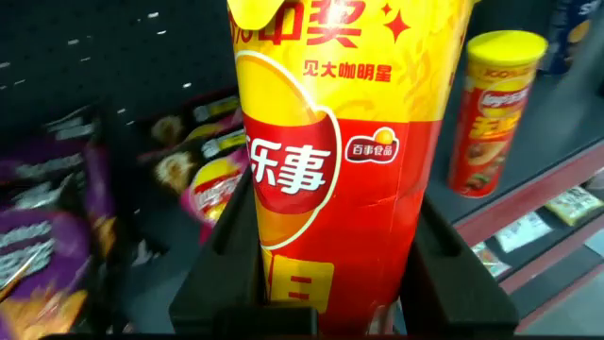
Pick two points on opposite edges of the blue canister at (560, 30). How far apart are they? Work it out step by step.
True size ≈ 5.8 cm
Edges: (549, 26), (581, 39)
Size in pixels = √((581 − 549)² + (39 − 26)²) = 35 px
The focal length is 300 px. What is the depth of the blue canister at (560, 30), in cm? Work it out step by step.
Depth = focal length × true size / size in pixels = 300 × 5.8 / 35 = 49.7 cm
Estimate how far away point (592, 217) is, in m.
0.815
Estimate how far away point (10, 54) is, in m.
0.338
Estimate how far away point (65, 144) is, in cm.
37.5
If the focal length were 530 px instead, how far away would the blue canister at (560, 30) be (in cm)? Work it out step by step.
Depth = focal length × true size / size in pixels = 530 × 5.8 / 35 = 87.8 cm
